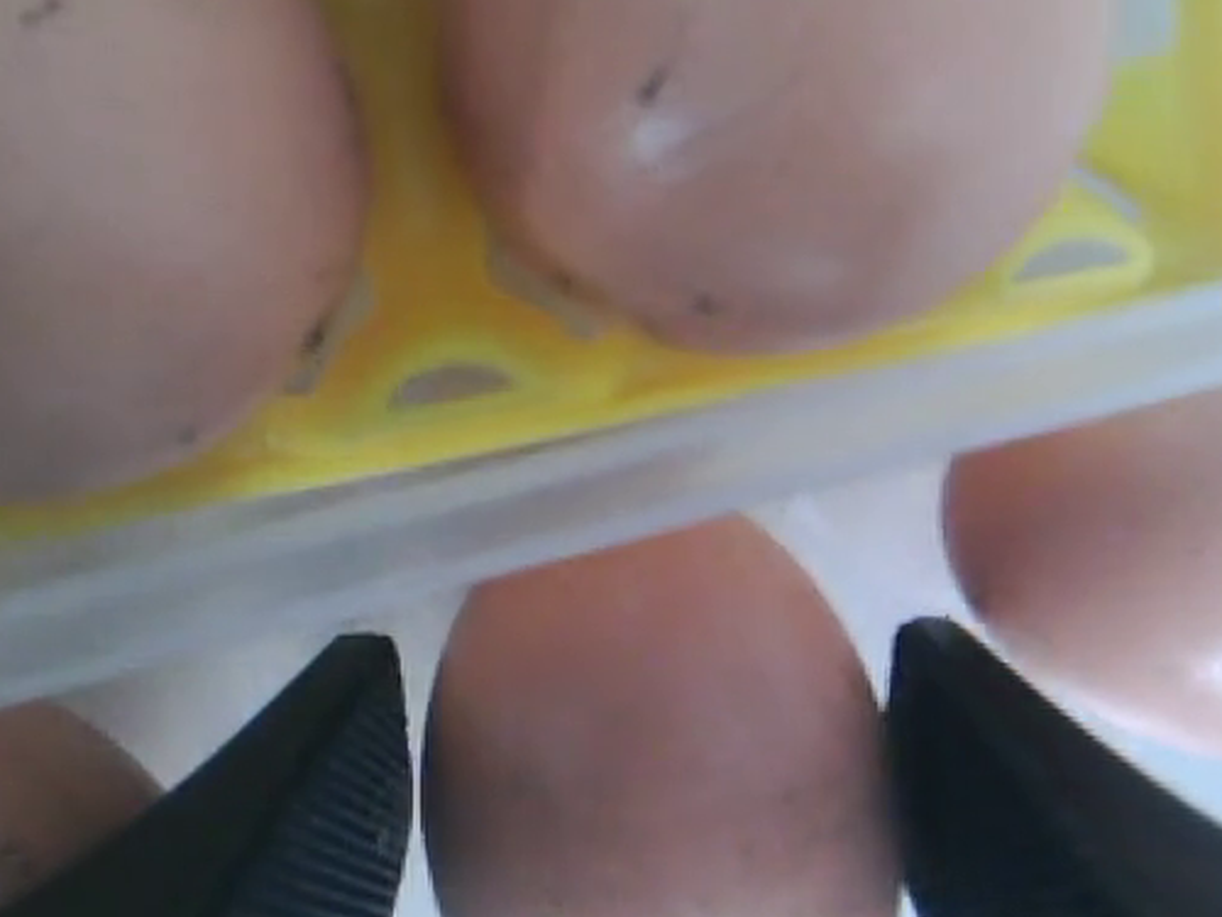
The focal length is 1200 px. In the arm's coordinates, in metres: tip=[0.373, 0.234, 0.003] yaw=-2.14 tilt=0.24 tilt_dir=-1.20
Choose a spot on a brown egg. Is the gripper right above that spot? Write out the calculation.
Brown egg: at (663, 817)
Where the gripper would land: (644, 719)
Error right in the picture ≈ -0.003 m
Error up in the picture ≈ 0.004 m
Picture right, in the arm's axes = (cos(yaw), sin(yaw)) = (cos(-2.14), sin(-2.14)) = (-0.539, -0.842)
Picture up, in the arm's axes = (-sin(yaw), cos(yaw)) = (0.842, -0.539)
Move = error right × picture right + error up × picture up = -0.003 × (-0.539, -0.842) + 0.004 × (0.842, -0.539) = (0.005, 0.000) m
New position = tip + move = (0.373, 0.234) + (0.005, 0.000) = (0.378, 0.234) m
Length of the move = √(0.005² + 0.000²) = 0.005 m
Lined up (within 0.02 m)? 0.005 < 0.02, so yes
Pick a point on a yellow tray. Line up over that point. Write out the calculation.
Yellow tray: at (446, 368)
Where the gripper would land: (644, 719)
Error right in the picture ≈ -0.019 m
Error up in the picture ≈ 0.039 m
Picture right, in the arm's axes = (cos(yaw), sin(yaw)) = (cos(-2.14), sin(-2.14)) = (-0.539, -0.842)
Picture up, in the arm's axes = (-sin(yaw), cos(yaw)) = (0.842, -0.539)
Move = error right × picture right + error up × picture up = -0.019 × (-0.539, -0.842) + 0.039 × (0.842, -0.539) = (0.043, -0.005) m
New position = tip + move = (0.373, 0.234) + (0.043, -0.005) = (0.416, 0.229) m
Length of the move = √(0.043² + (-0.005)²) = 0.043 m
Already lined up (within 0.02 m)? 0.043 ≥ 0.02, so no
